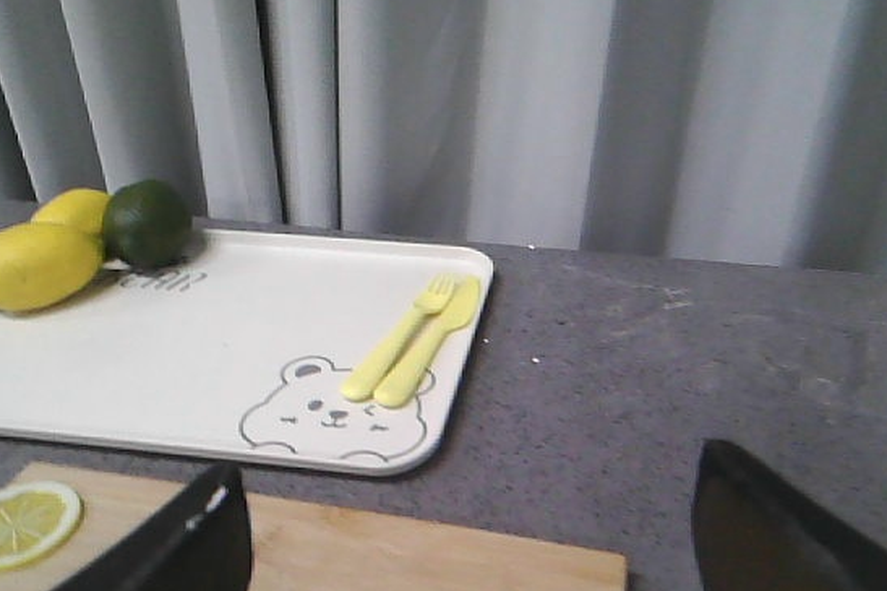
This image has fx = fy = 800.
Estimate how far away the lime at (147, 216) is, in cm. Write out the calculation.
Real size ≈ 7.1 cm
Edges: (147, 181), (147, 268)
Size in the image = 268 − 181 = 87 px
Distance from the camera = focal length × real size / size in the image = 800 × 7.1 / 87 = 65.3 cm
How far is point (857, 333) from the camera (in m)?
0.57
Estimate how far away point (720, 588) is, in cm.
10.7
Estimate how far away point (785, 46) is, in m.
0.60
